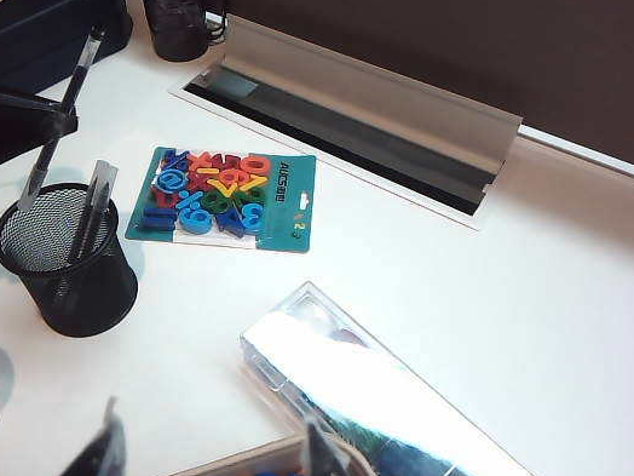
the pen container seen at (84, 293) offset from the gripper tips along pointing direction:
26.6 centimeters.
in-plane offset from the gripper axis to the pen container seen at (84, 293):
Left 13.4 centimeters / down 19.1 centimeters.
